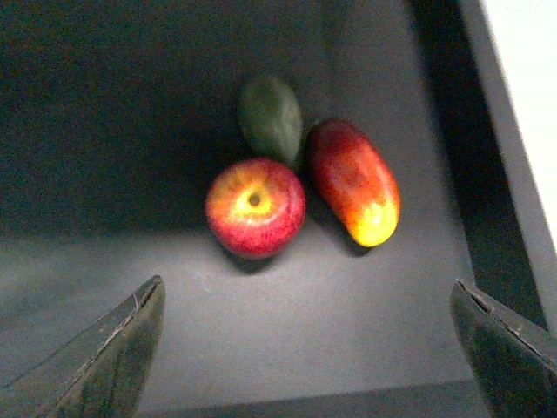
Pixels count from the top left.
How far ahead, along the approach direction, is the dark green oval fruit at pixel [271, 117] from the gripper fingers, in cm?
Close to 22.8 cm.

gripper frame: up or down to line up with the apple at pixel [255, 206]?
Go down.

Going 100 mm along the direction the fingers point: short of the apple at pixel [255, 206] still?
Yes

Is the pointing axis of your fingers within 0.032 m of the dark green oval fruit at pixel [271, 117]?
Yes

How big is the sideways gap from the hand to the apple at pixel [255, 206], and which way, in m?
Something like 0.026 m left.

